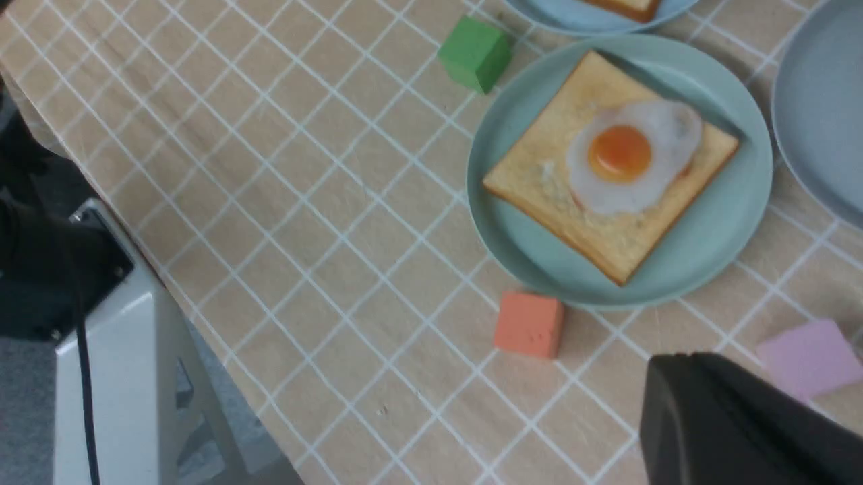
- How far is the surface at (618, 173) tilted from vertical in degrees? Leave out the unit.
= 70
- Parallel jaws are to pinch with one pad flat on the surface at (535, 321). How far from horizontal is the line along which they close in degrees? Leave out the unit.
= 87
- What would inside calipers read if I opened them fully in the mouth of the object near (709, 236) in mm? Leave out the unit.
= 178
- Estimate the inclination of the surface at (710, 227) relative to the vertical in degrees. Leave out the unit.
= 82
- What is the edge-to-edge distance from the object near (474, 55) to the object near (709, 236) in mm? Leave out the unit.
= 14
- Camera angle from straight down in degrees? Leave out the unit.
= 24
